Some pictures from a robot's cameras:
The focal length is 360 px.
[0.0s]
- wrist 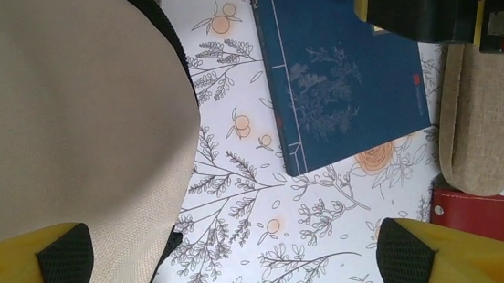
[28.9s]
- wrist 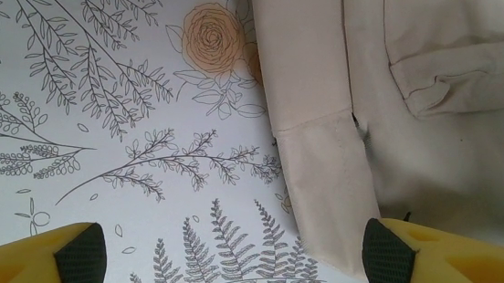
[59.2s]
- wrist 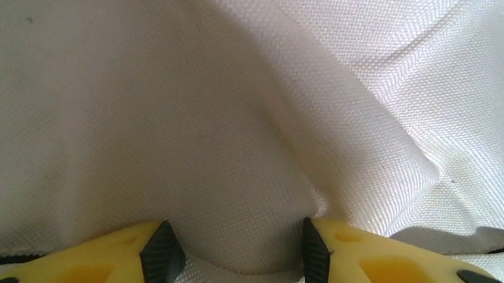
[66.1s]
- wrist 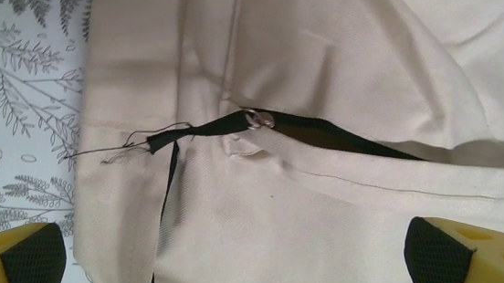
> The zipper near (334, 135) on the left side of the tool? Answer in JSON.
{"value": false}
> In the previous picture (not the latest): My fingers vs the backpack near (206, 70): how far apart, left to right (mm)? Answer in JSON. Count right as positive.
{"right_mm": -7}
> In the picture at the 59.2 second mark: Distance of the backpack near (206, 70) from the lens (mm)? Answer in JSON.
{"value_mm": 90}
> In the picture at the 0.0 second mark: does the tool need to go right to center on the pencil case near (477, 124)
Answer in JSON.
{"value": true}
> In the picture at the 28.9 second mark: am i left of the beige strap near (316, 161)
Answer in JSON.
{"value": true}
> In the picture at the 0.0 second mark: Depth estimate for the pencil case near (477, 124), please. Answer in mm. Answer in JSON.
{"value_mm": 264}
